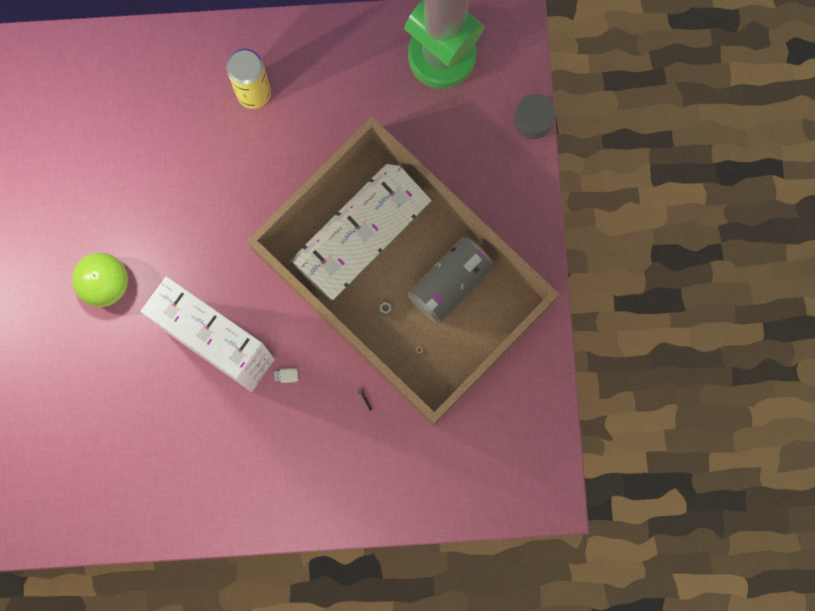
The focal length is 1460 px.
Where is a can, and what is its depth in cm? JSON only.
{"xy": [249, 78], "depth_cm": 209.5}
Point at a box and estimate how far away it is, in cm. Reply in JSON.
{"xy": [360, 230], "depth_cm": 211.1}
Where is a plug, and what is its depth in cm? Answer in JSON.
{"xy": [286, 375], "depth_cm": 215.6}
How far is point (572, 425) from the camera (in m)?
2.155
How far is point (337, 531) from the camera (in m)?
2.131
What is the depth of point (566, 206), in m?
2.885
